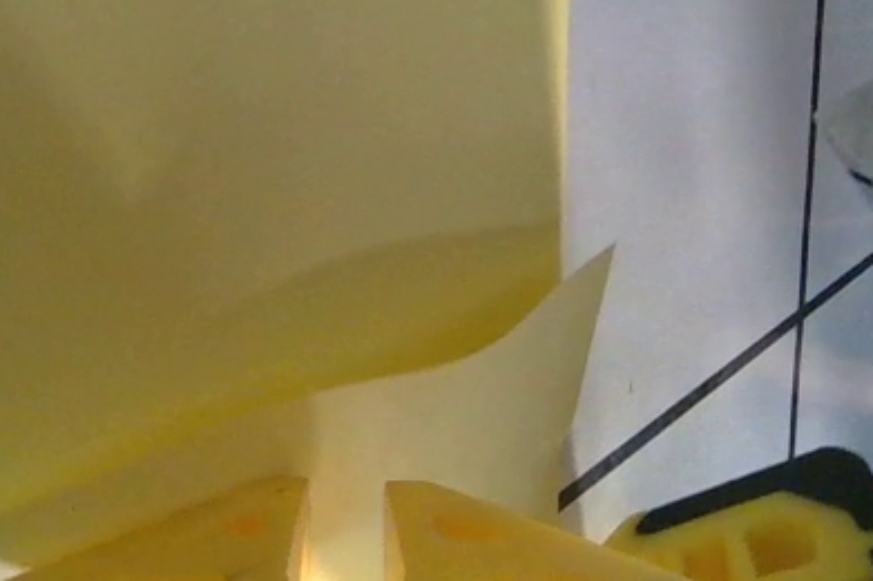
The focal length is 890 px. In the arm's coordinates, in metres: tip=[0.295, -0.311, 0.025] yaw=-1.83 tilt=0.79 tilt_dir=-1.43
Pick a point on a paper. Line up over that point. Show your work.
Paper: at (135, 39)
Where the gripper would land: (262, 474)
Error right in the picture: about -0.014 m
Error up in the picture: about 0.050 m
Picture right, in the arm's axes = (cos(yaw), sin(yaw)) = (cos(-1.83), sin(-1.83)) = (-0.256, -0.967)
Picture up, in the arm's axes = (-sin(yaw), cos(yaw)) = (0.967, -0.256)
Move = error right * picture right + error up * picture up = -0.014 * (-0.256, -0.967) + 0.050 * (0.967, -0.256) = (0.052, 0.001) m
Target = tip + move = (0.295, -0.311) + (0.052, 0.001) = (0.347, -0.310) m
Length of the move = sqrt(0.052^2 + 0.001^2) = 0.052 m
Lined up before the move (within 0.02 m)? 0.052 >= 0.02, so no
